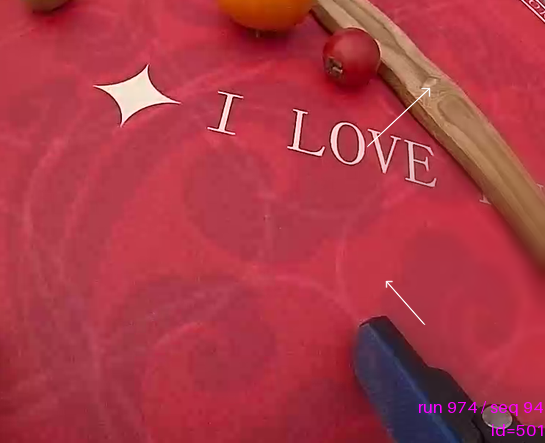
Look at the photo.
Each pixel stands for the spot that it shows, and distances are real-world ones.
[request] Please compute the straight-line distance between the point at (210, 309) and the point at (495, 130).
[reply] about 12.9 cm
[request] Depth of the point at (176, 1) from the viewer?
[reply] about 17.2 cm
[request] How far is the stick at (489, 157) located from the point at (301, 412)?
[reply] about 11.0 cm
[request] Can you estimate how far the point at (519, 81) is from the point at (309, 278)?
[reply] about 16.0 cm
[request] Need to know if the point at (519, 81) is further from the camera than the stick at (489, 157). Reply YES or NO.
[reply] YES
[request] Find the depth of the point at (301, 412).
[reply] about 11.0 cm
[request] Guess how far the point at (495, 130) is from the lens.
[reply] about 16.3 cm
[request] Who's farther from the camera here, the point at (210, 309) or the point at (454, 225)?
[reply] the point at (454, 225)
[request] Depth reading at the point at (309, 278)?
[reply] about 12.7 cm
